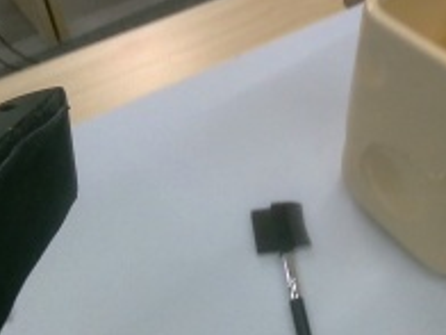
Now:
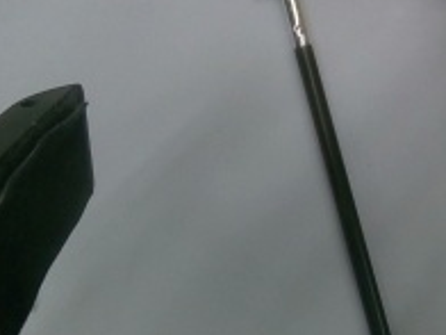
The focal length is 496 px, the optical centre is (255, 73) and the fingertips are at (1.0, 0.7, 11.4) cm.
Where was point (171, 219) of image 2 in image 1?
out of view
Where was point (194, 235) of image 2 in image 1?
out of view
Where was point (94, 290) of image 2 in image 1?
out of view
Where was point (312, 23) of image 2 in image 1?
[305, 284]
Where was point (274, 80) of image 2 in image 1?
[271, 327]
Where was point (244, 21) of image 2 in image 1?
[252, 279]
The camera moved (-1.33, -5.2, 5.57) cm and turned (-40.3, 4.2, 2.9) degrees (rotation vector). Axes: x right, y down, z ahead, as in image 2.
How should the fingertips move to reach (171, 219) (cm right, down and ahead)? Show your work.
Match in image 1: out of view, so can't triangulate
Depth ≈ 15.0 cm
Right of the camera = (x - centre x) · depth / focal length = (171 - 255) · 15.0 / 496 = -2.5 cm
Down from the camera = (y - centre y) · depth / focal length = (219 - 73) · 15.0 / 496 = 4.4 cm
From the fingertips = (right, down, depth) - fingertips = (-2.5, 4.4, 15.0) - (1.0, 0.7, 11.4) = (-3.5, 3.7, 3.6) cm
Between the fingers? no
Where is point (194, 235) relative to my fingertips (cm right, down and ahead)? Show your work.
Match in image 1: out of view, so can't triangulate
Depth ≈ 15.0 cm
Right of the camera = (x - centre x) · depth / focal length = (194 - 255) · 15.0 / 496 = -1.8 cm
Down from the camera = (y - centre y) · depth / focal length = (235 - 73) · 15.0 / 496 = 4.9 cm
From the fingertips = (right, down, depth) - fingertips = (-1.8, 4.9, 15.0) - (1.0, 0.7, 11.4) = (-2.8, 4.2, 3.6) cm
Between the fingers? no
